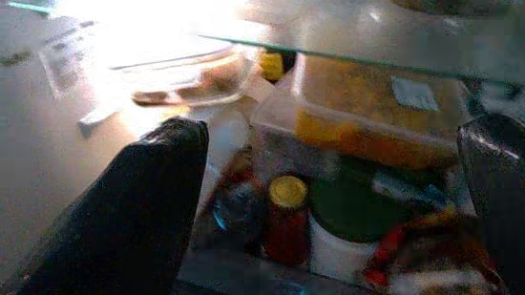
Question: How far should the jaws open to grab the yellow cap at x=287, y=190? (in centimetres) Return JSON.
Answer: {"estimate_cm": 3.5}

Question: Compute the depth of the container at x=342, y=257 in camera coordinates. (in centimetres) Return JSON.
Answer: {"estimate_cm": 36.3}

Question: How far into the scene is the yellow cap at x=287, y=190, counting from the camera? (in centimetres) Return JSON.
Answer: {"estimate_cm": 36.4}

